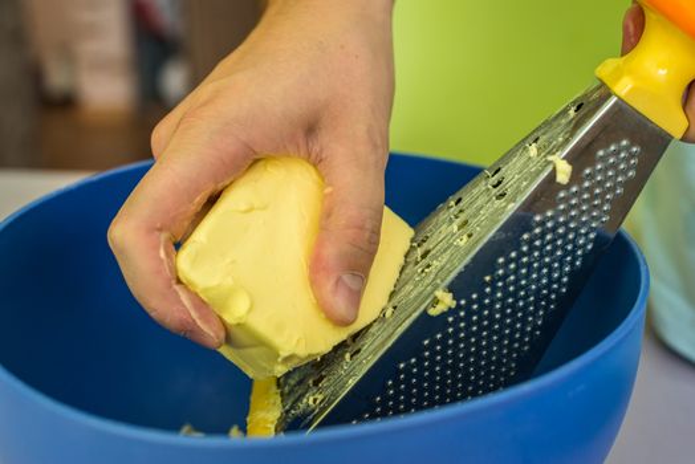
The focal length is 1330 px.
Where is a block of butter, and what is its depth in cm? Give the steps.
Pixel: (277, 268)
Edges: (259, 162), (293, 366)
Span in the image = √((293 - 259)² + (366 - 162)²) = 207 px
Physical span ≈ 7.6 cm
Depth = focal length · physical span / span in the image = 1330 · 7.6 / 207 = 48.8 cm
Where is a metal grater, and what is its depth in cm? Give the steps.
Pixel: (490, 272)
Edges: (280, 428), (646, 118)
Span in the image = √((646 - 280)² + (428 - 118)²) = 480 px
Physical span ≈ 17.8 cm
Depth = focal length · physical span / span in the image = 1330 · 17.8 / 480 = 49.3 cm
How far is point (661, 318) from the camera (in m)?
0.592
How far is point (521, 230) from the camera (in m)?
0.485
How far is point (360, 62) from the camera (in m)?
0.541
